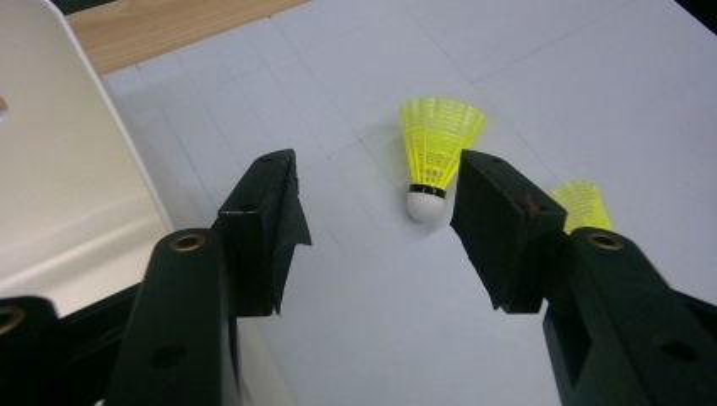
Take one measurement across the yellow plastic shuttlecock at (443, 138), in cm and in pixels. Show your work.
Real span ~ 7.2 cm
Endpoints: (443, 98), (443, 205)
Apparent span = 205 - 98 = 107 px
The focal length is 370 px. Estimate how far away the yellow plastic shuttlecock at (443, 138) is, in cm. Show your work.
Distance from the camera = focal length * real span / apparent span = 370 * 7.2 / 107 = 24.9 cm
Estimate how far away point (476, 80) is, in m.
0.33
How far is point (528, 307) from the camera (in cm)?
8.7
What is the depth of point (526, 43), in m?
0.35
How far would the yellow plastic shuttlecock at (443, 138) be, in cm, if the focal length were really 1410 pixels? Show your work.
Distance from the camera = focal length * real span / apparent span = 1410 * 7.2 / 107 = 94.9 cm
